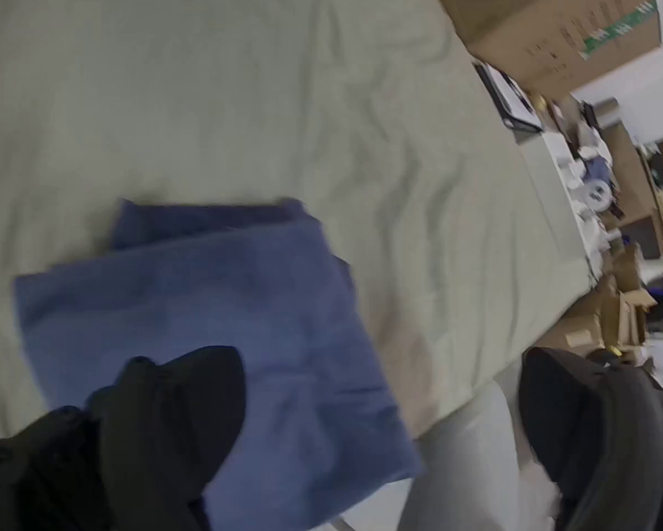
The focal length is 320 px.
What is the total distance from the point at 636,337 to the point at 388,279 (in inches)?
58.17

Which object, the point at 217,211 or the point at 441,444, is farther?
the point at 441,444

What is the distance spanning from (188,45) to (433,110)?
33.9 centimetres

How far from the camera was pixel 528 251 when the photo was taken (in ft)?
1.532

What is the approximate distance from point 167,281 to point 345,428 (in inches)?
6.56

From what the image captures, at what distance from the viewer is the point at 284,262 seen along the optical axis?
0.225 meters

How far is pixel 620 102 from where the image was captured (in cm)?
159.0

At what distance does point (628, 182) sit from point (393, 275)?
158.4 cm

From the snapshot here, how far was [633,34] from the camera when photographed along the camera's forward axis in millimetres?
387

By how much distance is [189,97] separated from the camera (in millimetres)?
224

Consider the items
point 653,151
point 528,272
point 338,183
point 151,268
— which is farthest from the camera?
point 653,151

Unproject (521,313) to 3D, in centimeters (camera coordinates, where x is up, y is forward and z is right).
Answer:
(-8.4, 42.0, 28.4)

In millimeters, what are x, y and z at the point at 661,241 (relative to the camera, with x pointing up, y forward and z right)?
(32, 1163, 1937)

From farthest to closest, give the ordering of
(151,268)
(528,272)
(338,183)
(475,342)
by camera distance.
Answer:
(528,272) > (475,342) > (338,183) > (151,268)

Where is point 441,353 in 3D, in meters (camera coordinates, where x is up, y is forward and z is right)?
(-0.097, 0.318, 0.113)

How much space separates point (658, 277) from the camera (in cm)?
111.5

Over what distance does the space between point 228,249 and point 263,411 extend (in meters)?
0.116

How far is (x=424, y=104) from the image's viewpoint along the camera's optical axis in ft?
1.275

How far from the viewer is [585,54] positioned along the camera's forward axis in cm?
50.8

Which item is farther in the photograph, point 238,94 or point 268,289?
point 238,94

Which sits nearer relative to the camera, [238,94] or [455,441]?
[238,94]

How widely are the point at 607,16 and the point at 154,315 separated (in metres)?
0.954

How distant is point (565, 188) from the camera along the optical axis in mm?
504
